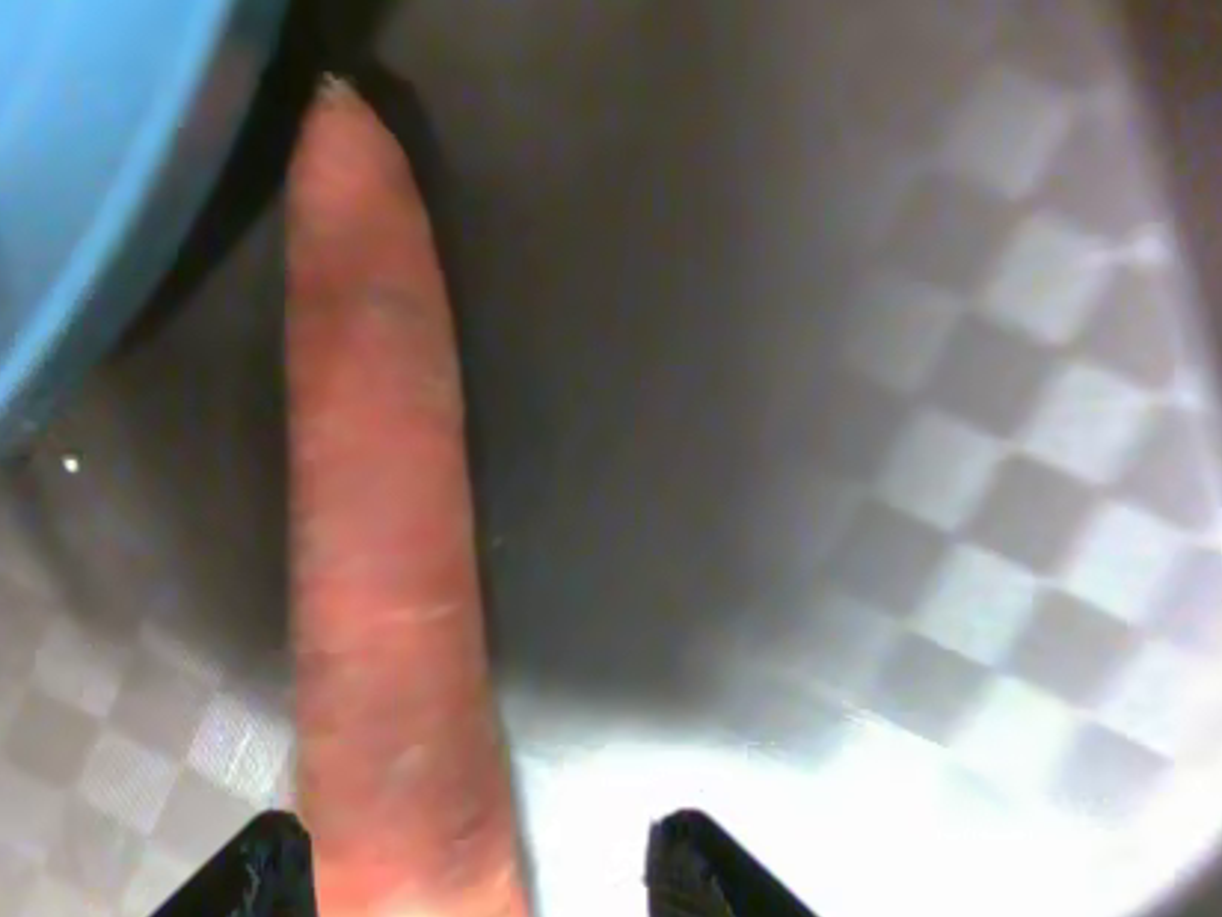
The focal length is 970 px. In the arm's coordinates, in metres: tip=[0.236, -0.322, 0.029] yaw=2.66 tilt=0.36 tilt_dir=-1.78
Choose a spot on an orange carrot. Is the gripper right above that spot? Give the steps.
Orange carrot: pixel (390, 520)
Going straight down, the gripper lands at: (467, 829)
Error right in the picture ~ -0.009 m
Error up in the picture ~ 0.032 m
Picture right, in the arm's axes = (cos(yaw), sin(yaw)) = (cos(2.66), sin(2.66)) = (-0.886, 0.463)
Picture up, in the arm's axes = (-sin(yaw), cos(yaw)) = (-0.463, -0.886)
Move = error right * picture right + error up * picture up = -0.009 * (-0.886, 0.463) + 0.032 * (-0.463, -0.886) = (-0.007, -0.033) m
New position = tip + move = (0.236, -0.322) + (-0.007, -0.033) = (0.229, -0.355) m
Distance to move = sqrt((-0.007)**2 + (-0.033)**2) = 0.034 m
Lined up (within 0.02 m)? 0.034 >= 0.02, so no
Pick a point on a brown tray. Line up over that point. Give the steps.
Brown tray: pixel (909, 431)
Going straight down, the gripper lands at: (467, 829)
Error right in the picture ~ 0.051 m
Error up in the picture ~ 0.043 m
Picture right, in the arm's axes = (cos(yaw), sin(yaw)) = (cos(2.66), sin(2.66)) = (-0.886, 0.463)
Picture up, in the arm's axes = (-sin(yaw), cos(yaw)) = (-0.463, -0.886)
Move = error right * picture right + error up * picture up = 0.051 * (-0.886, 0.463) + 0.043 * (-0.463, -0.886) = (-0.065, -0.014) m
New position = tip + move = (0.236, -0.322) + (-0.065, -0.014) = (0.171, -0.336) m
Distance to move = sqrt((-0.065)**2 + (-0.014)**2) = 0.066 m
Lined up to begin with (within 0.02 m)? 0.066 >= 0.02, so no
